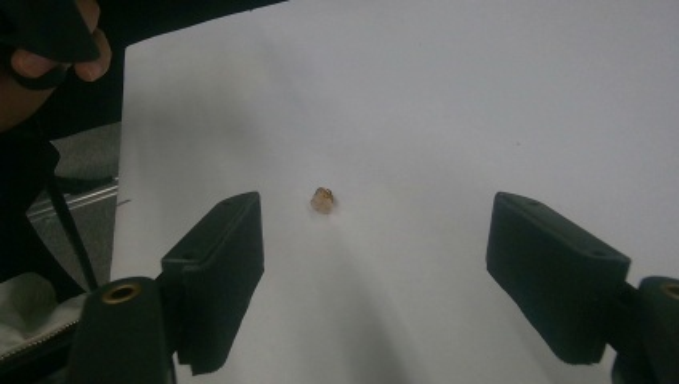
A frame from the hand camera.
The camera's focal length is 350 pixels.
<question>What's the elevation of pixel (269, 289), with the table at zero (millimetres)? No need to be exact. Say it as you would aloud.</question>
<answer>zero millimetres</answer>
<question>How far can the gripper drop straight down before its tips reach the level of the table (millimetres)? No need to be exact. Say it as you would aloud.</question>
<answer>sixty-one millimetres</answer>
